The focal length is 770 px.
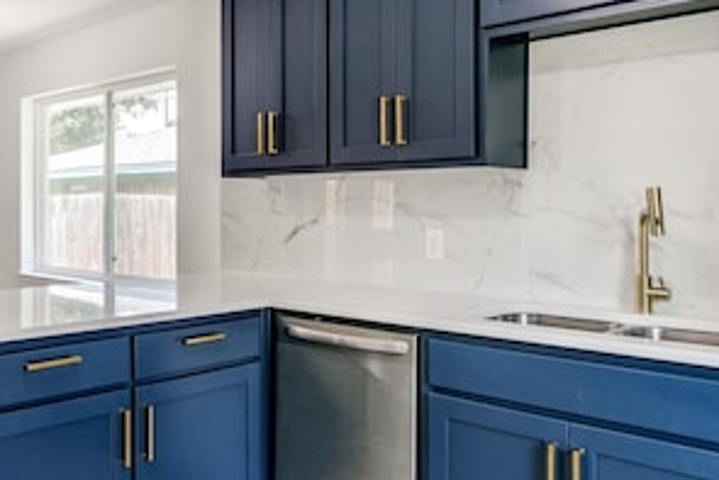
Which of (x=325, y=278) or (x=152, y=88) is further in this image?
(x=152, y=88)

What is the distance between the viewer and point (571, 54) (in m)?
2.79

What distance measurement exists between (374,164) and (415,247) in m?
0.44

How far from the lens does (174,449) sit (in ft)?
8.01

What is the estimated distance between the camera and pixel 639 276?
2609mm

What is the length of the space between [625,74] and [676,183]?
39cm

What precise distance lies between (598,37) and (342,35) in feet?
2.90

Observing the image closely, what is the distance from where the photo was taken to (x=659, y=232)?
102 inches

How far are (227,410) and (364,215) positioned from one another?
1.08m

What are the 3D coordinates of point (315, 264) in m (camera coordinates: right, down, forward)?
(-0.21, 0.11, 3.49)

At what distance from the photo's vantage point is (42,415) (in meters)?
2.03

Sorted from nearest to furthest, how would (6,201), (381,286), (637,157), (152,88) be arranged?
1. (637,157)
2. (381,286)
3. (152,88)
4. (6,201)

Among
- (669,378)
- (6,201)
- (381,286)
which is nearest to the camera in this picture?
(669,378)

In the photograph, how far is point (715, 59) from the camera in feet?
8.21

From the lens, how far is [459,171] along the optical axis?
305 centimetres

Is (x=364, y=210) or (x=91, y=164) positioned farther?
(x=91, y=164)

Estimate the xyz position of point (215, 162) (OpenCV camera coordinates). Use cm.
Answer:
(-73, -40, 384)

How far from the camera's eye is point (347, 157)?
9.78 ft

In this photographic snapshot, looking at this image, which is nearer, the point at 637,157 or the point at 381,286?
the point at 637,157

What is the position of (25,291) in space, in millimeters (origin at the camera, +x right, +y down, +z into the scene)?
(-1247, 194, 2732)

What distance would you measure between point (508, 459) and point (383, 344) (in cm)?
48

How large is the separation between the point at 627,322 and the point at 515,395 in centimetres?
49

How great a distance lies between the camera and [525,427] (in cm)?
223
